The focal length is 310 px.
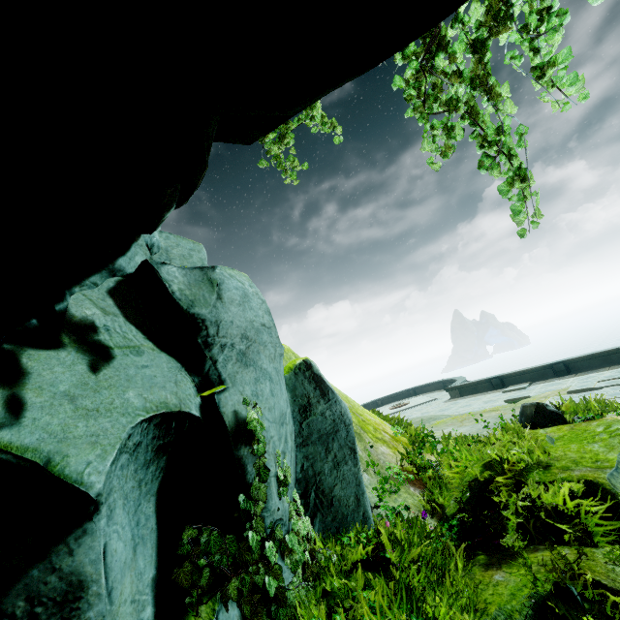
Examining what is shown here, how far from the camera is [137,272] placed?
3.99 m

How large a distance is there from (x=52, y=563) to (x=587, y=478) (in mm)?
5278

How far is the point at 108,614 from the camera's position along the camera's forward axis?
2168 mm

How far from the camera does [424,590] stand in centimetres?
315

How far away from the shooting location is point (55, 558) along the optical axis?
80.8 inches

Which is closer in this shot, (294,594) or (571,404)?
(294,594)

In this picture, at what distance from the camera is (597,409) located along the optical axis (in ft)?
19.6

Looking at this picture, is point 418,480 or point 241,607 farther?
point 418,480

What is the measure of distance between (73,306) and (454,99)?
196 inches

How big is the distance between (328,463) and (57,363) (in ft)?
12.1

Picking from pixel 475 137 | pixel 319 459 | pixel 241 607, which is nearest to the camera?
pixel 241 607

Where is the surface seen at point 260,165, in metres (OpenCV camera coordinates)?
(-0.79, -2.29, 4.90)

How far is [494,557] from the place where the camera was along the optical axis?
3.57m

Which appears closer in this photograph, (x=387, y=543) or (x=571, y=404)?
(x=387, y=543)

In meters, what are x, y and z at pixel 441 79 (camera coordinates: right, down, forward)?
(1.60, -2.80, 3.77)

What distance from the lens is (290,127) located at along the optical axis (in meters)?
4.86

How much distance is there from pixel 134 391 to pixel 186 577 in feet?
5.48

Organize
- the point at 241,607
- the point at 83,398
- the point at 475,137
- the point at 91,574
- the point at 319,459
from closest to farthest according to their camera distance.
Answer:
1. the point at 91,574
2. the point at 83,398
3. the point at 241,607
4. the point at 475,137
5. the point at 319,459

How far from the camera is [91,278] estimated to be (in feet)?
11.5

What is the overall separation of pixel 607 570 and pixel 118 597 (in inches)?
171

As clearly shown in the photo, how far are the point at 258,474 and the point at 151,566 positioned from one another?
115 centimetres

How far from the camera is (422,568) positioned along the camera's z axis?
3.18 meters

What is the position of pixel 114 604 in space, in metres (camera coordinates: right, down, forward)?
(-1.40, 2.11, 2.23)
